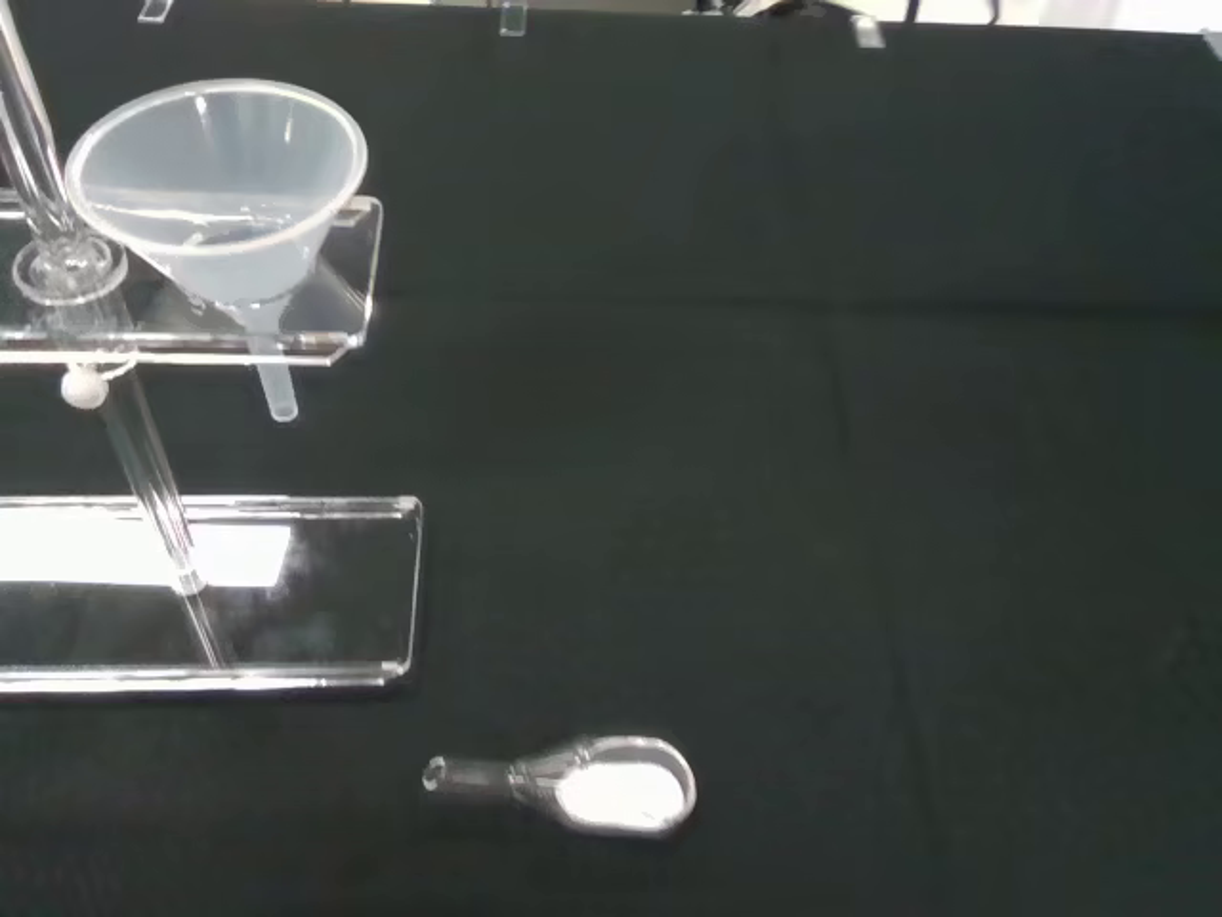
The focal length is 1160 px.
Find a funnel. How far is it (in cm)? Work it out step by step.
Location: (222, 180)
Edge pixels: (132, 101), (318, 248)
Span in the image = sqrt((318 - 132)^2 + (248 - 101)^2) = 237 px
Real span: about 7.8 cm
Distance = focal length * real span / span in the image = 1160 * 7.8 / 237 = 38.2 cm
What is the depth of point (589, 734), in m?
0.49
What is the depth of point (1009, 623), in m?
0.54
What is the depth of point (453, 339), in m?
0.64
